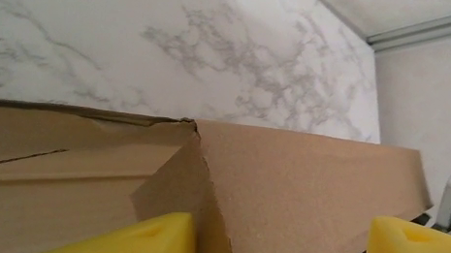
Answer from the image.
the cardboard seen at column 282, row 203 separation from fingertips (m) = 0.028
